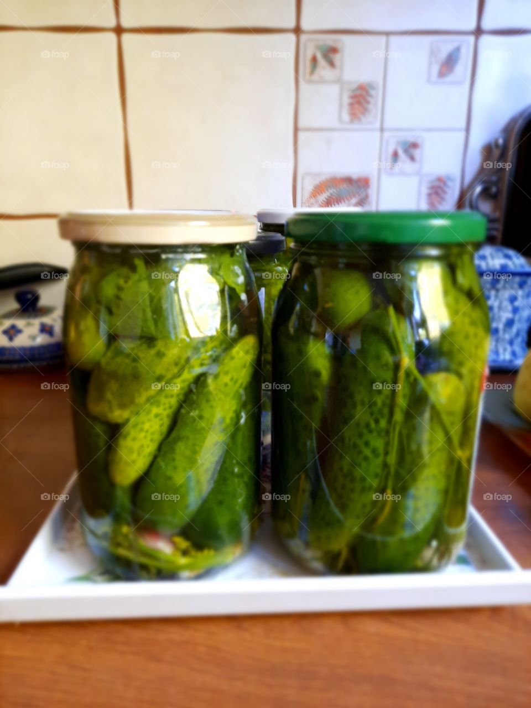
I need the width of the green cucumber at 358,437. I need it in cm.
2.8 cm
Need to know the nearer one: the green metal lid at 386,227 or the black jar lid at 265,243.
the green metal lid
Please estimate the real-world length of the white metal lid at 158,227, taking its longest visible dimension. I need it in cm.
8.3 cm
What's the distance from my viewpoint to the white metal lid at 158,227? I need it in cm.
30.8 cm
What's the biggest dimension of the green metal lid at 386,227? I need it in cm.
8.3 cm
